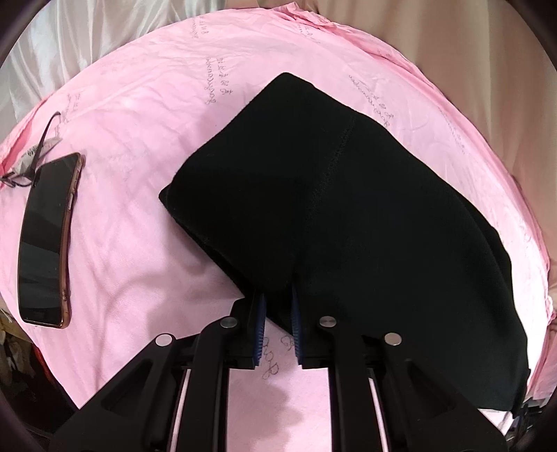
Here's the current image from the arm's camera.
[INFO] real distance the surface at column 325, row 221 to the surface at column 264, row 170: 0.047 m
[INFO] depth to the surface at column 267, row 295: 0.105 m
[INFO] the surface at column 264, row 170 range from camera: 0.117 m
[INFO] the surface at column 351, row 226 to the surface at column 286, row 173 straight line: 0.053 m
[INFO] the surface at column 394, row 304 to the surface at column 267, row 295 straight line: 0.091 m
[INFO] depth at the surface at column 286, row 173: 0.120 m
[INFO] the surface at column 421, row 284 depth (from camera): 0.132 m
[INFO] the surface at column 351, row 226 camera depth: 0.130 m
